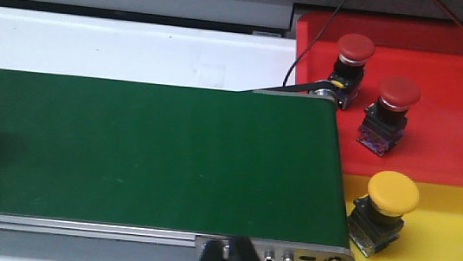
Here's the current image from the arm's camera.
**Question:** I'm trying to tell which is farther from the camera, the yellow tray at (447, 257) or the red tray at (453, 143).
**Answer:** red tray

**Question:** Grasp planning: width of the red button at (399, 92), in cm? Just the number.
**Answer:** 3.4

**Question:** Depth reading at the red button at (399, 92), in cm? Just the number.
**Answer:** 38.7

